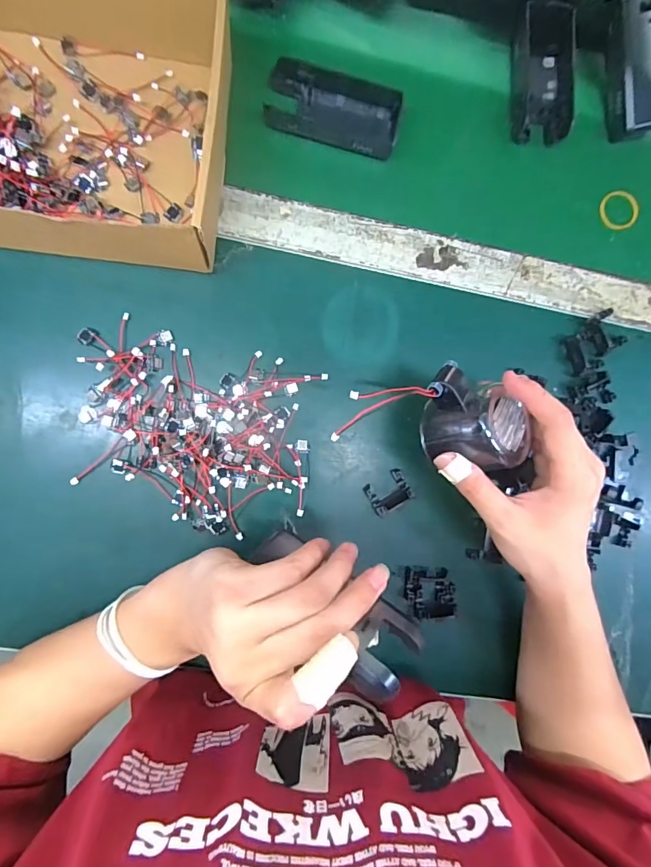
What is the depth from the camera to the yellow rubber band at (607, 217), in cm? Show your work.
Edges: (619, 189), (619, 232)
Physical span parallel to the image plane ≈ 3.9 cm
Span in the image = 232 - 189 = 43 px
Focal length ≈ 440 px
Depth = focal length * physical span / span in the image = 440 * 3.9 / 43 = 39.9 cm
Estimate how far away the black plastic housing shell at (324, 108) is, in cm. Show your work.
Edges: (269, 86), (398, 124)
Physical span parallel to the image plane ≈ 11.1 cm
Span in the image = sqrt((398 - 269)^2 + (124 - 86)^2) = 134 px
Depth = focal length * physical span / span in the image = 440 * 11.1 / 134 = 36.4 cm
